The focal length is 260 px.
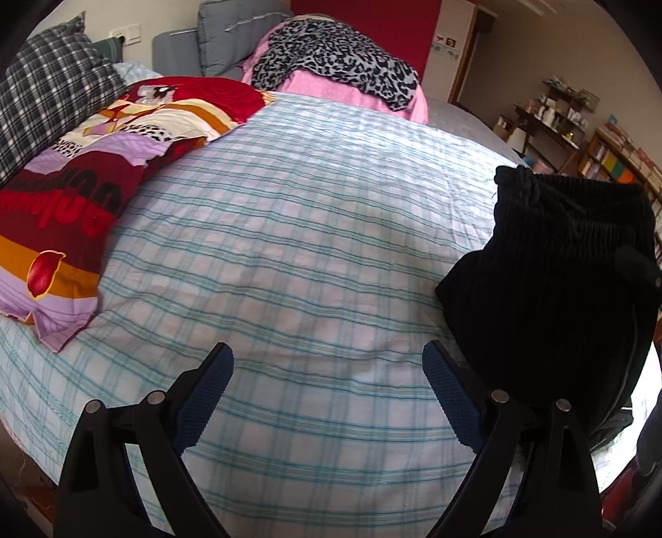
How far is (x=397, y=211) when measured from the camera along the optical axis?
0.34 m

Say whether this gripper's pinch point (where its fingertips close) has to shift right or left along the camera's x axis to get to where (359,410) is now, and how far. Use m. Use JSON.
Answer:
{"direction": "right", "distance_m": 0.024}

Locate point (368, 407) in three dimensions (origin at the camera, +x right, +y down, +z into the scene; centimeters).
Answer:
(3.0, 10.0, 16.8)

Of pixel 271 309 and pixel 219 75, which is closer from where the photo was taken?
pixel 271 309

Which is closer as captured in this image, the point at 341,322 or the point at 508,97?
the point at 341,322

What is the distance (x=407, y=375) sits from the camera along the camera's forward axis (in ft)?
0.63

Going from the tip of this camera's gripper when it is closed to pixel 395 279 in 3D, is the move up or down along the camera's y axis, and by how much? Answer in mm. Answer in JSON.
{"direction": "up", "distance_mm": 27}

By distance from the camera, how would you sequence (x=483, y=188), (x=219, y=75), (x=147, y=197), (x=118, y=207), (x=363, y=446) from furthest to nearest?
(x=219, y=75) > (x=483, y=188) > (x=147, y=197) > (x=118, y=207) > (x=363, y=446)

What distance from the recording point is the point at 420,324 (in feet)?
0.76

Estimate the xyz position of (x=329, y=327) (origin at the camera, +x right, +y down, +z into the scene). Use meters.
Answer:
(0.001, 0.046, 0.212)

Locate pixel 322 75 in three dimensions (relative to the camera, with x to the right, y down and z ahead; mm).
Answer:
(-20, -739, 741)

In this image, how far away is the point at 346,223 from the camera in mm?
300

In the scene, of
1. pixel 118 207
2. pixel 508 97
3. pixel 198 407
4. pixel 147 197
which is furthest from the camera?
pixel 508 97

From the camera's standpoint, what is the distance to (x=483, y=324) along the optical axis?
0.17 m

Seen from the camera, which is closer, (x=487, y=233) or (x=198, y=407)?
(x=198, y=407)

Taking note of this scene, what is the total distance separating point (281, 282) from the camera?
23.1 centimetres

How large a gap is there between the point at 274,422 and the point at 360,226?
0.23m

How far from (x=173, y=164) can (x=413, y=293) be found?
381 mm

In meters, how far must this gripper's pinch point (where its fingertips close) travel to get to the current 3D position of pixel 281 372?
0.07

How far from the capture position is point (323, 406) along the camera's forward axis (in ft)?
0.53

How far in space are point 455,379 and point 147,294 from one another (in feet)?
0.79

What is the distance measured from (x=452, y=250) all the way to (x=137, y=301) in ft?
1.21

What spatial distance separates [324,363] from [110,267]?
234mm

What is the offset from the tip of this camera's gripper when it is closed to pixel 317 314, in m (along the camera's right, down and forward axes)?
(-0.008, 0.001, 0.087)

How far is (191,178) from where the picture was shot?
0.30 m

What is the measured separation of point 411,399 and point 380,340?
0.06m

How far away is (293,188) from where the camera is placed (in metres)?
0.32
